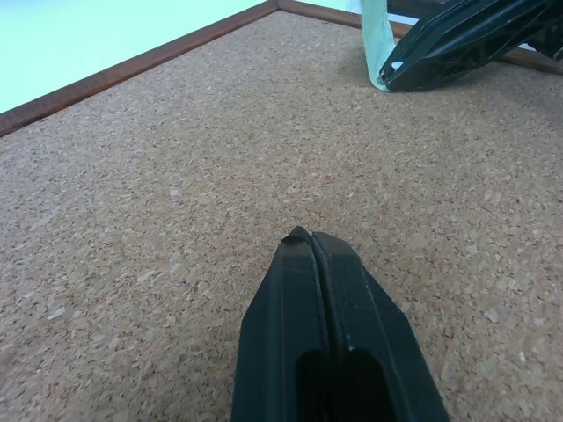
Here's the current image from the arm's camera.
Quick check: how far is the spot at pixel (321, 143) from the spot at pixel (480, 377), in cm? approx 9.8 cm
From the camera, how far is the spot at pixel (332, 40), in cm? Estimated at 21.5 cm.
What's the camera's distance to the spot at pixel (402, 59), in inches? Roughly 6.4 in.
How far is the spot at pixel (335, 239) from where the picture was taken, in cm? It's roughly 9.6 cm from the lens.
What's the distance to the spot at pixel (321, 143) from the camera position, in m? Its depth is about 0.142 m.
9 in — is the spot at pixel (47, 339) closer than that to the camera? Yes.
